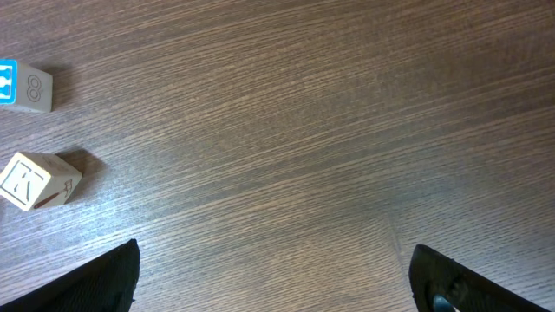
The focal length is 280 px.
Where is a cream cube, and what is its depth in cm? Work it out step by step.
Pixel: (39, 178)
Edge pixels: (19, 207), (55, 155)
Span in pixels = sqrt((55 - 19)^2 + (207 - 155)^2) = 63 px
True span: about 4.2 cm
Depth = focal length * true span / span in pixels = 280 * 4.2 / 63 = 18.7 cm
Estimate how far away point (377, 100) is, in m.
0.216
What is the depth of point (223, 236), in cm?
21.0
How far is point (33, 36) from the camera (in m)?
0.224
